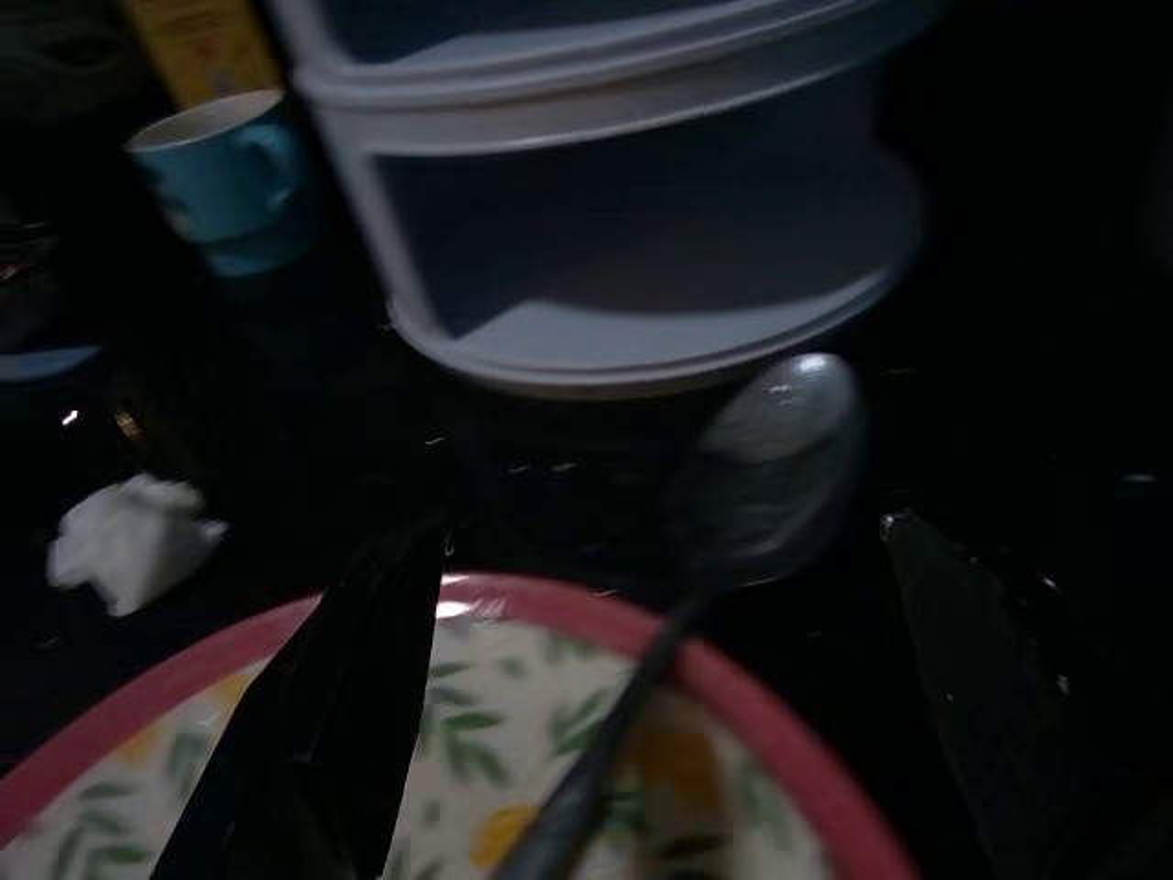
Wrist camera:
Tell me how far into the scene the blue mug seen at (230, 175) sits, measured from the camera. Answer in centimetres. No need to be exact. The estimated depth of the blue mug seen at (230, 175) from the camera is 38 centimetres.
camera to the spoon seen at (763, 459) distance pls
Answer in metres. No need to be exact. From where the picture was taken, the spoon seen at (763, 459) is about 0.22 metres away.
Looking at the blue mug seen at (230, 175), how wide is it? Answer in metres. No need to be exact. Width-wise, the blue mug seen at (230, 175) comes in at 0.08 metres.
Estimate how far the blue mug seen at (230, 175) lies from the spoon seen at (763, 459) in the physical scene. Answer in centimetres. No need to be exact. The blue mug seen at (230, 175) lies at a distance from the spoon seen at (763, 459) of about 31 centimetres.
